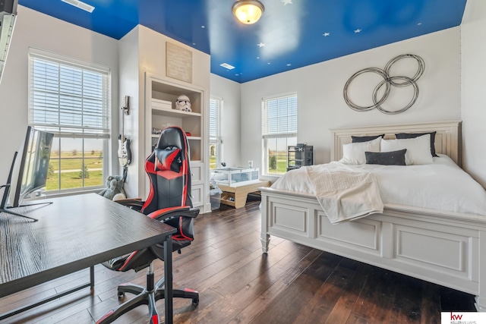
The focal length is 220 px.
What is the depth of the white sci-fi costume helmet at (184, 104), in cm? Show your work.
Opposite edges: (183, 94), (183, 111)
True size ≈ 27.7 cm
Size in the image = 111 - 94 = 17 px
Depth = focal length × true size / size in the image = 220 × 27.7 / 17 = 358.5 cm
